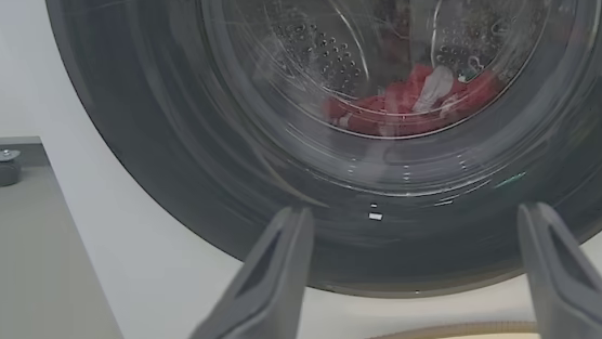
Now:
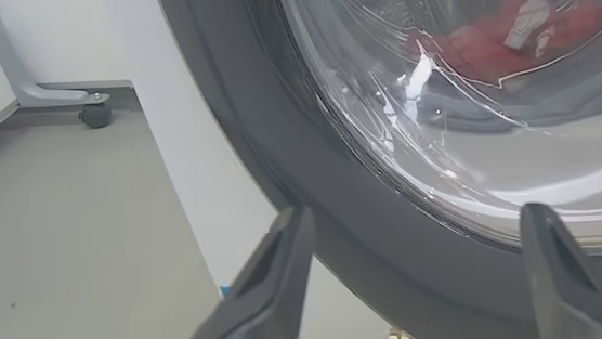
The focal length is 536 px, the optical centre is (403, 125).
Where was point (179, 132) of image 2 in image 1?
[118, 194]
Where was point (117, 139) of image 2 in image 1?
[27, 196]
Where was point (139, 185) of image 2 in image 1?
[49, 248]
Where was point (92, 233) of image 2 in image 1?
out of view
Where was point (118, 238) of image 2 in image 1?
[26, 304]
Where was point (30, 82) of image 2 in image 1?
out of view
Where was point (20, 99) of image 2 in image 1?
out of view
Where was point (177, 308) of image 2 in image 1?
out of view
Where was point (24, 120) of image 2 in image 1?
out of view
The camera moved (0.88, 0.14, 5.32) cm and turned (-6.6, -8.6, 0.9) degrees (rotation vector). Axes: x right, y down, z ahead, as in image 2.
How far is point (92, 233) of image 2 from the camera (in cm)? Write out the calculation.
Match in image 1: out of view, so can't triangulate
Depth by eye ≈ 75.6 cm
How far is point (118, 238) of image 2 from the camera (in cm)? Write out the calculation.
Match in image 1: (26, 304)
Lens distortion: too large to triangulate
Depth by eye ≈ 74.3 cm
